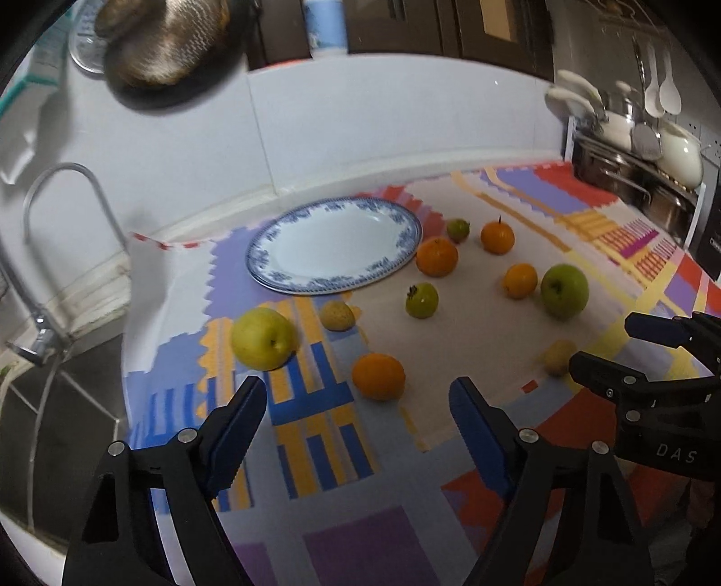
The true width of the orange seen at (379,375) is 1.3 in.
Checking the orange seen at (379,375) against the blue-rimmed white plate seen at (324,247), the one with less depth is the orange.
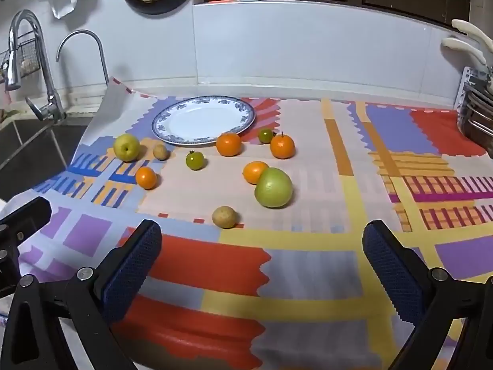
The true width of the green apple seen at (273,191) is 1.7 in.
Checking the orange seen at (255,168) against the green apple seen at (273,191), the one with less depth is the green apple.
